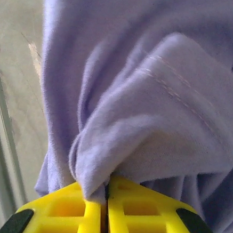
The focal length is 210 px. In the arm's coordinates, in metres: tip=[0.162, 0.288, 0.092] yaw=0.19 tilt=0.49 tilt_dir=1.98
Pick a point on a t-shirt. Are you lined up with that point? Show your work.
T-shirt: pixel (172, 97)
Where the gripper would land: (115, 152)
Gap right in the picture ~ 0.025 m
Gap up in the picture ~ 0.038 m
Picture right, in the arm's axes = (cos(yaw), sin(yaw)) = (cos(0.19), sin(0.19)) = (0.982, 0.189)
Picture up, in the arm's axes = (-sin(yaw), cos(yaw)) = (-0.189, 0.982)
Move = gap right * picture right + gap up * picture up = 0.025 * (0.982, 0.189) + 0.038 * (-0.189, 0.982) = (0.017, 0.042) m
Goal = tip + move = (0.162, 0.288) + (0.017, 0.042) = (0.179, 0.330) m
Distance to move = sqrt(0.017**2 + 0.042**2) = 0.045 m
Lined up (within 0.02 m)? 0.045 >= 0.02, so no
